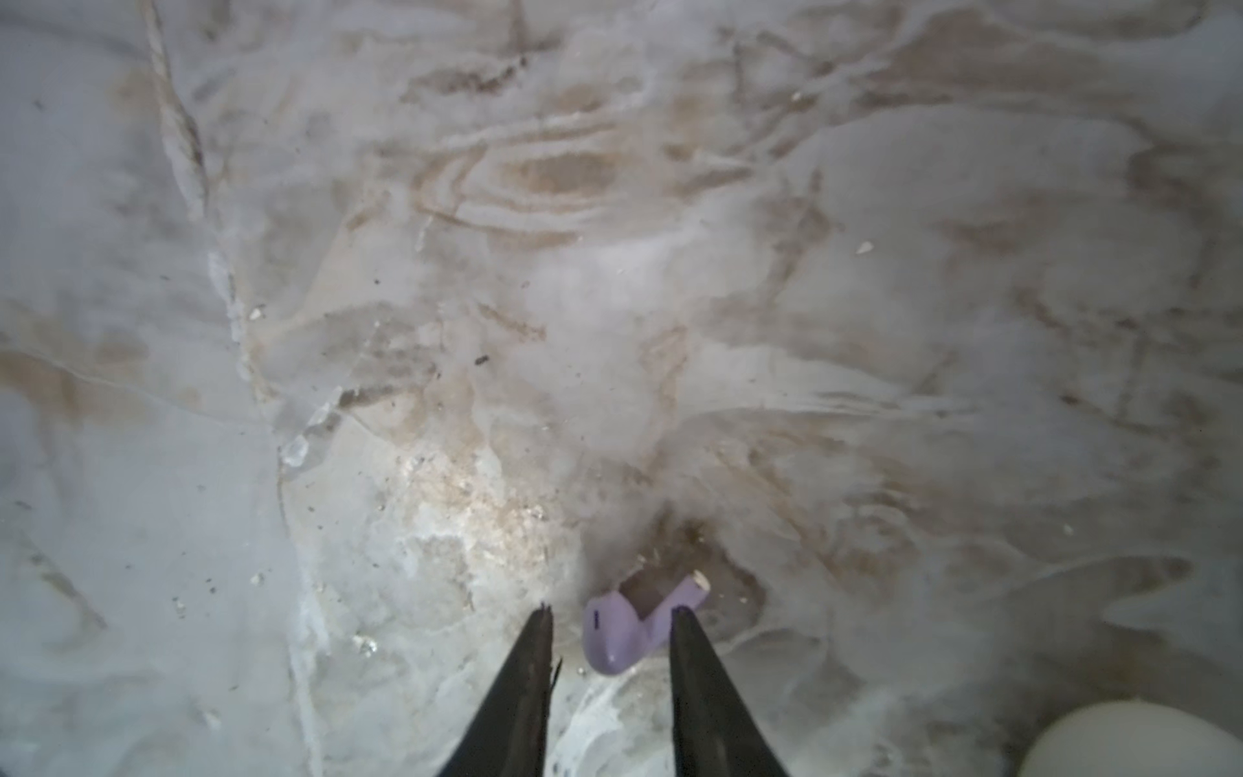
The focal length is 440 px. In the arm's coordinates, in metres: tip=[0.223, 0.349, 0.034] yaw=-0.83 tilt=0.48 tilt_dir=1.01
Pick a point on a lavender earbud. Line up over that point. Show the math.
Lavender earbud: pixel (619, 638)
Where the gripper would land: (610, 619)
Offset right in the picture ~ 0.002 m
Offset up in the picture ~ -0.003 m
Picture right, in the arm's axes = (cos(yaw), sin(yaw)) = (cos(-0.83), sin(-0.83)) = (0.675, -0.738)
Picture up, in the arm's axes = (-sin(yaw), cos(yaw)) = (0.738, 0.675)
Move = offset right * picture right + offset up * picture up = 0.002 * (0.675, -0.738) + (-0.003) * (0.738, 0.675) = (-0.001, -0.004) m
Goal = tip + move = (0.223, 0.349) + (-0.001, -0.004) = (0.222, 0.345) m
Distance to move = sqrt((-0.001)**2 + (-0.004)**2) = 0.004 m
Already lined up (within 0.02 m)? 0.004 < 0.02, so yes
